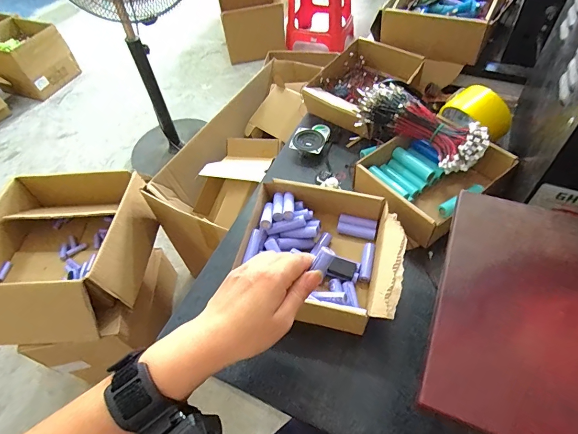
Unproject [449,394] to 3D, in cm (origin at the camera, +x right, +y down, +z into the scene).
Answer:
(11.3, 12.5, 25.2)

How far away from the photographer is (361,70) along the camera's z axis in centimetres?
66.4

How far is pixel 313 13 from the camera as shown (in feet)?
7.883

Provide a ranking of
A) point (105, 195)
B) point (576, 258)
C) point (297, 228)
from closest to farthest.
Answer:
point (576, 258)
point (297, 228)
point (105, 195)

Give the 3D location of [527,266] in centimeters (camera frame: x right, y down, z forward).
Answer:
(20.6, 4.2, 30.8)

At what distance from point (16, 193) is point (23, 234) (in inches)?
4.63

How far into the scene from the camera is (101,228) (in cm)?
100.2

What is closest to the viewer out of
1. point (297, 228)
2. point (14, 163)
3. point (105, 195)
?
point (297, 228)

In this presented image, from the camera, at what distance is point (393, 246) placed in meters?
0.392

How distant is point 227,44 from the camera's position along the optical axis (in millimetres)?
2422

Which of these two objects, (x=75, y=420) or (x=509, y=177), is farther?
(x=509, y=177)

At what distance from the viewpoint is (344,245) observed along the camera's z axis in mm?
476

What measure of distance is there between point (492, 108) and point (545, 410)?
1.276 ft

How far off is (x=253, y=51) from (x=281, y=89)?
1510mm

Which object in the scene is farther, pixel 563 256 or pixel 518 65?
pixel 518 65

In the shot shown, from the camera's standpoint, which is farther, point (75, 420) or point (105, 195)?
point (105, 195)

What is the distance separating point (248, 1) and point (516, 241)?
2.444 m

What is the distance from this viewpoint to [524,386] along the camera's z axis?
0.830ft

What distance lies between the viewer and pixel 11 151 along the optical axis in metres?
1.787

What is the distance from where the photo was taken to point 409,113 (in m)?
0.504

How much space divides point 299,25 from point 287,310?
2563 millimetres

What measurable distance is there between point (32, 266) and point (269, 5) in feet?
6.952

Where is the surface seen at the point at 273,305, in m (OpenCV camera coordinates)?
(-0.012, 0.070, 0.282)
